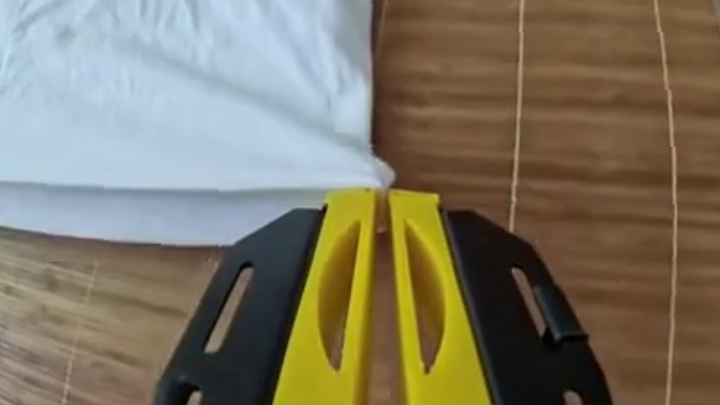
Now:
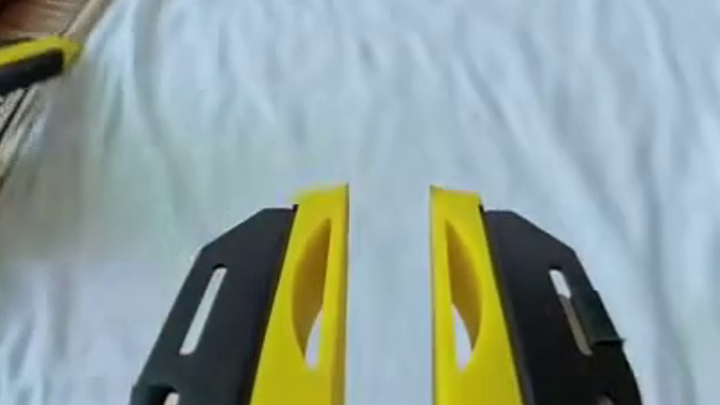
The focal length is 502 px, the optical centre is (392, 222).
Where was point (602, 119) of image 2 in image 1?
[95, 158]
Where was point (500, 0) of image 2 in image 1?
[54, 53]
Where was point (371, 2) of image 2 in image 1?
out of view
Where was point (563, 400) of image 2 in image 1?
on the gripper
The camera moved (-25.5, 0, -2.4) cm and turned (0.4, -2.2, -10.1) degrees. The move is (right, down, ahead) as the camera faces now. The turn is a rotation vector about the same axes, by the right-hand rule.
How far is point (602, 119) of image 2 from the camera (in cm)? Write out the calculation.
In image 1: (95, 158)
Lens distortion: too large to triangulate
Depth by eye ≈ 26.4 cm
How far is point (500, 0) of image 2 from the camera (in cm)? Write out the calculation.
In image 1: (54, 53)
Lens distortion: too large to triangulate
Depth by eye ≈ 30.3 cm
